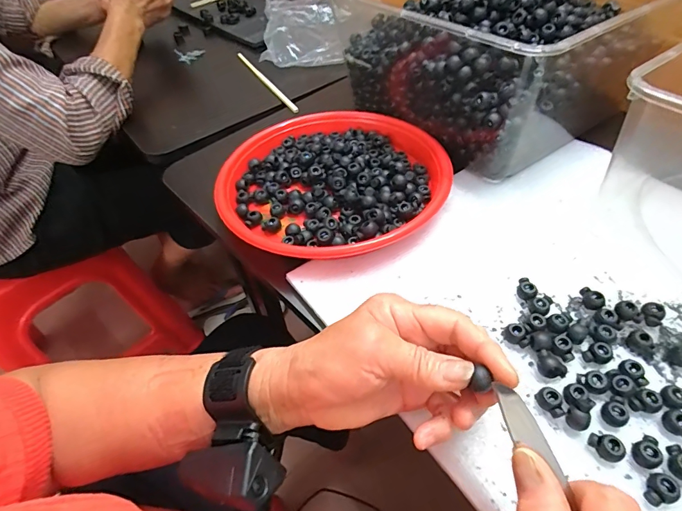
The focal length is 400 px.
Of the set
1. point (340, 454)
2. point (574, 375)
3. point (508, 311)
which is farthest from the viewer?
point (340, 454)

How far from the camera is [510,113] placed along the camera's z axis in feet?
1.208

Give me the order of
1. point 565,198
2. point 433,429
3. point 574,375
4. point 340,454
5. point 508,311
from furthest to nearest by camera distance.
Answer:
point 340,454 → point 565,198 → point 508,311 → point 574,375 → point 433,429

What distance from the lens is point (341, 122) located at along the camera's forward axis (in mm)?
499

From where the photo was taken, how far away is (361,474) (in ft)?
2.946

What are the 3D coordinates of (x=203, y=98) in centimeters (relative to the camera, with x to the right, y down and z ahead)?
(-23.0, -26.2, 67.6)

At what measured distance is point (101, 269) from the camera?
837 mm

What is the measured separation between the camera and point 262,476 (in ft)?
0.786

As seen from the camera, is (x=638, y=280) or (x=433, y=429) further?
(x=638, y=280)

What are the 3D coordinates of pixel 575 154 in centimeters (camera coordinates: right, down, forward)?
(26.1, -11.3, 45.0)

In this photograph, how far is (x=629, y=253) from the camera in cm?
35.5

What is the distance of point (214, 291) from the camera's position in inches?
48.35

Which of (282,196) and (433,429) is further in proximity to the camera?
(282,196)

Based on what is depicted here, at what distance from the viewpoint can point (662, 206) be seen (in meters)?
0.380

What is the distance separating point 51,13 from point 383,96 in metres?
0.703

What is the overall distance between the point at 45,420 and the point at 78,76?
0.451 m

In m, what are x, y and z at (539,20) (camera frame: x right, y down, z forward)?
(0.194, -0.230, 0.396)

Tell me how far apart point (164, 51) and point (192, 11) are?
0.134 m

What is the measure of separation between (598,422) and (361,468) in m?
0.739

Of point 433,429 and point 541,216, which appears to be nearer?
point 433,429

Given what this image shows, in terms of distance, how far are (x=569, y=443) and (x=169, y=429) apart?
10.58 inches

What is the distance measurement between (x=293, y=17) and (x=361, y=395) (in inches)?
28.53

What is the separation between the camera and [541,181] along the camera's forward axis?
0.424 metres
